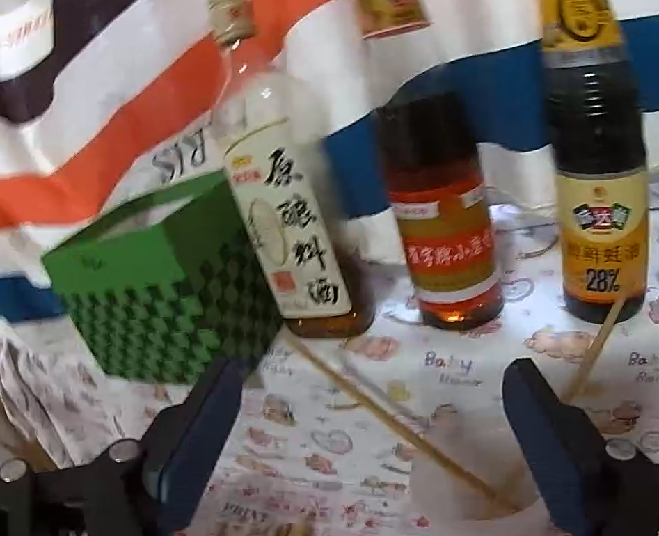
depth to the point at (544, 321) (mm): 253
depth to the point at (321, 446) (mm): 340
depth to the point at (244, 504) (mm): 365
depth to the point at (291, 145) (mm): 253
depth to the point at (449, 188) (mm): 236
